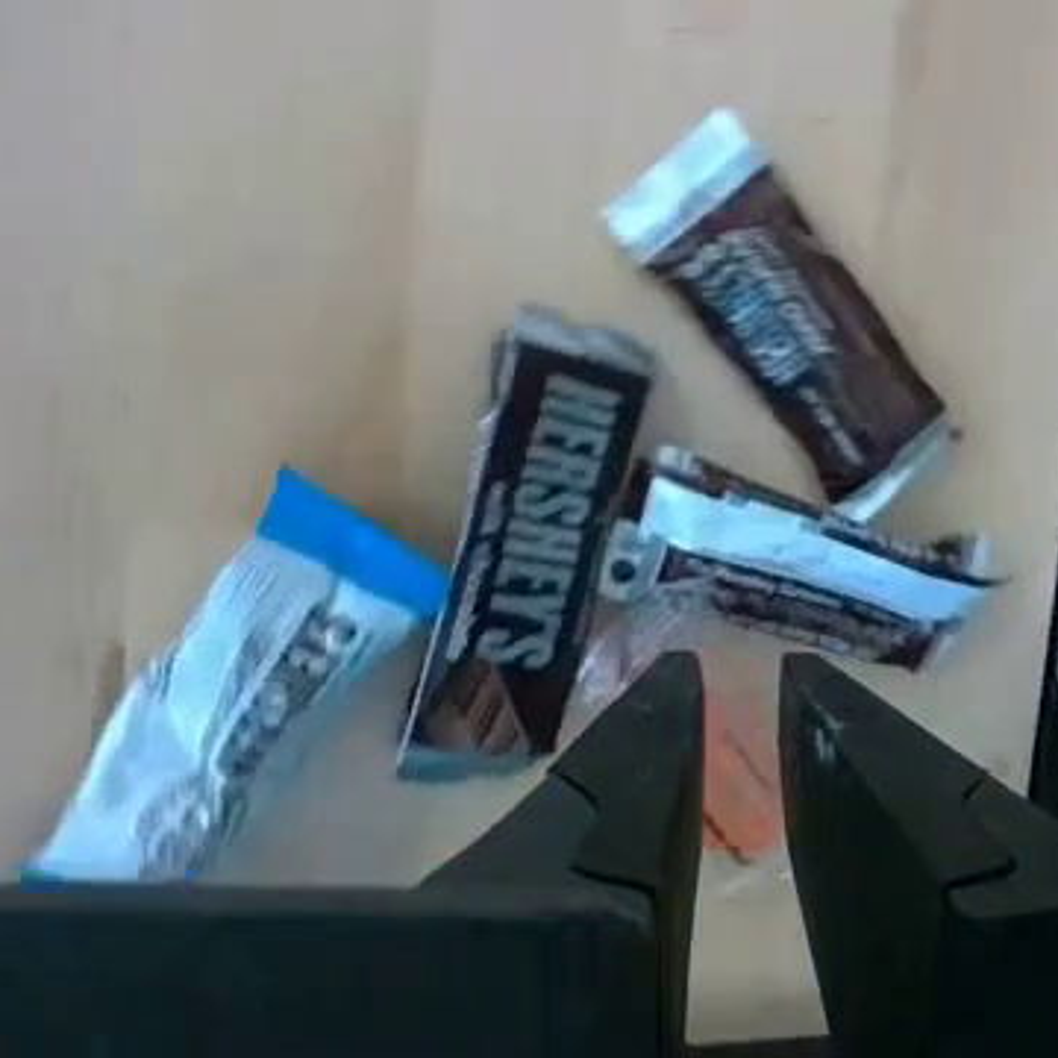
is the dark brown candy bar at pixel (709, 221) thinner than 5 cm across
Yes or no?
yes

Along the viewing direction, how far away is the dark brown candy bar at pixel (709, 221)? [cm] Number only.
17.3

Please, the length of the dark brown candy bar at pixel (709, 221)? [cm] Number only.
7.6

